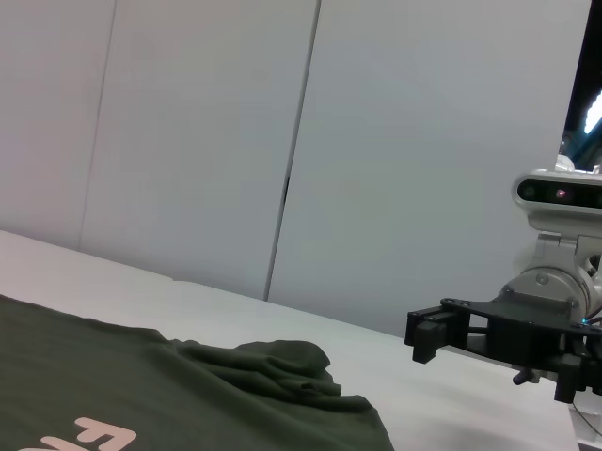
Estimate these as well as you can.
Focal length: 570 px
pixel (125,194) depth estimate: 100 cm
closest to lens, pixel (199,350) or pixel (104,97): pixel (199,350)
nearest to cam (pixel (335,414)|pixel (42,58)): pixel (335,414)
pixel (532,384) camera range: 68 cm
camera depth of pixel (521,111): 78 cm
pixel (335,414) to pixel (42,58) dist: 88 cm
